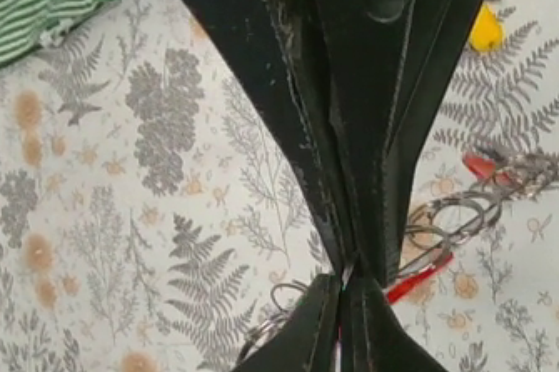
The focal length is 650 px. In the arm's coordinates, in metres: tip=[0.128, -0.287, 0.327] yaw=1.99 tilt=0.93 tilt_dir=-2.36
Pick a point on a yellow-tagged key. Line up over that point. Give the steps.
Yellow-tagged key: at (488, 32)
Where the gripper would land: (547, 225)
Gap right in the picture ≈ -0.038 m
Gap up in the picture ≈ 0.129 m
Picture right, in the arm's axes = (cos(yaw), sin(yaw)) = (cos(1.99), sin(1.99)) = (-0.407, 0.913)
Picture up, in the arm's axes = (-sin(yaw), cos(yaw)) = (-0.913, -0.407)
Move = gap right × picture right + gap up × picture up = -0.038 × (-0.407, 0.913) + 0.129 × (-0.913, -0.407) = (-0.102, -0.087) m
New position = tip + move = (0.128, -0.287) + (-0.102, -0.087) = (0.026, -0.374) m
Distance to move = √((-0.102)² + (-0.087)²) = 0.134 m
Lined up before the move (within 0.02 m)? 0.134 ≥ 0.02, so no
